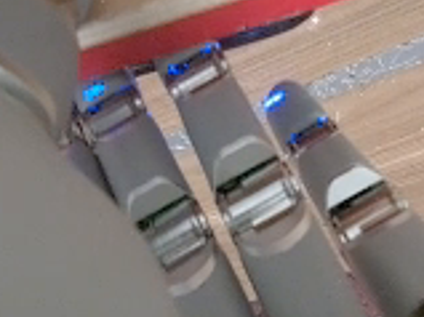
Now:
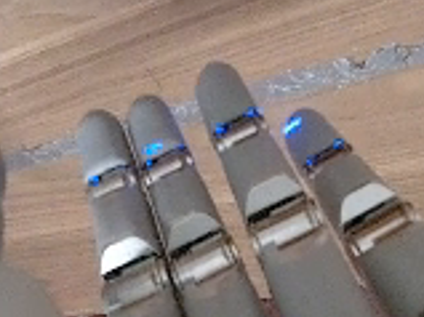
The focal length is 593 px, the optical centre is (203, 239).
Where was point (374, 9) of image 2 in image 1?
[255, 68]
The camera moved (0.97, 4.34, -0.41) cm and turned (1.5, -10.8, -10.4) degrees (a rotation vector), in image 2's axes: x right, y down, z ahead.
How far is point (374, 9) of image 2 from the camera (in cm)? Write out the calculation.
Match in image 1: (255, 68)
Lens distortion: small, but non-square pixels can throw off triangulation
Estimated depth ≈ 28.5 cm
